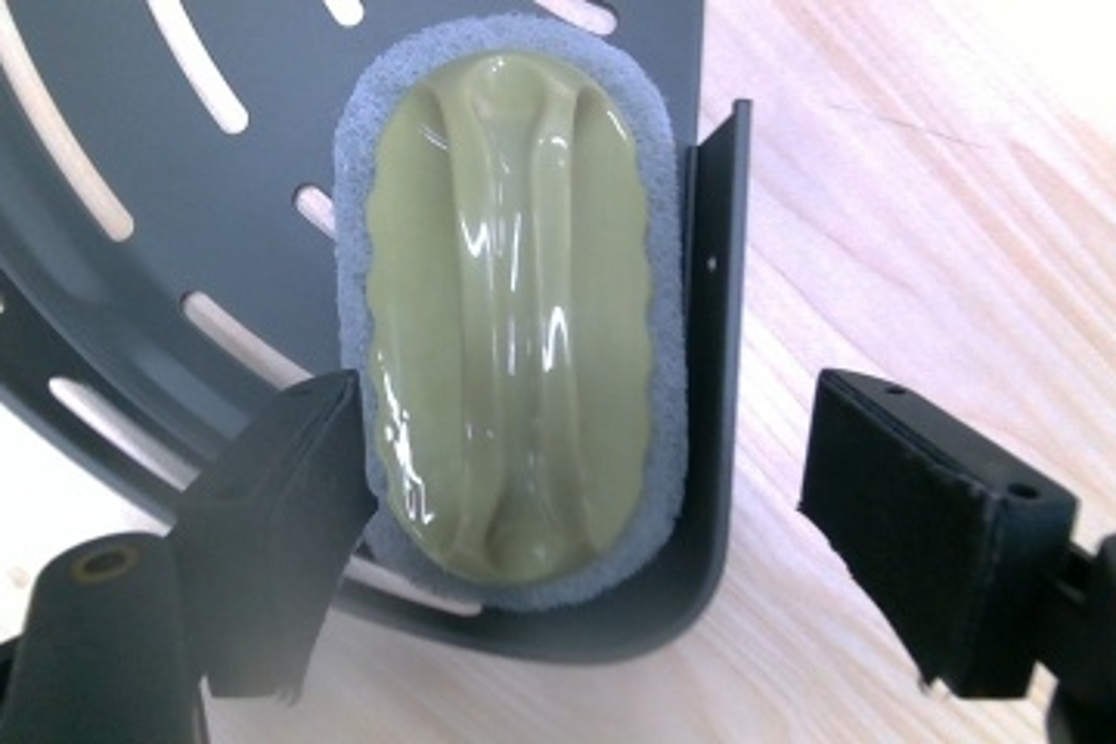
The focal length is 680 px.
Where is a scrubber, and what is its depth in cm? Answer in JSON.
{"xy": [516, 311], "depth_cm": 13.7}
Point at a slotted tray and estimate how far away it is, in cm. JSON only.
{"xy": [72, 292], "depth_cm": 17.2}
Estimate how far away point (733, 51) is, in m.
0.18
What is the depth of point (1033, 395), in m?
0.19
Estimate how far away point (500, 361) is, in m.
0.14
